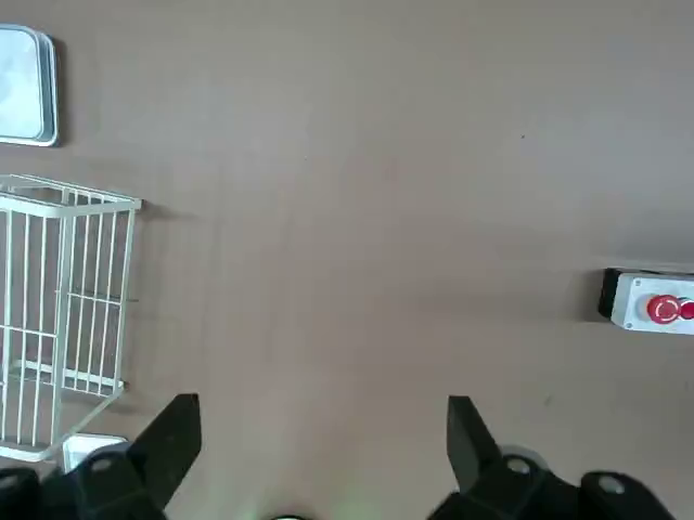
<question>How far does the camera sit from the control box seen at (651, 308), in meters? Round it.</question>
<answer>0.53 meters</answer>
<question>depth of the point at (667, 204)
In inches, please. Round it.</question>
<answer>23 inches</answer>
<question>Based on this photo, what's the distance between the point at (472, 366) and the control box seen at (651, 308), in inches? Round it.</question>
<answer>10 inches</answer>
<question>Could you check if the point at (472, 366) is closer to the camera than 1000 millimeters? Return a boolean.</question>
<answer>True</answer>
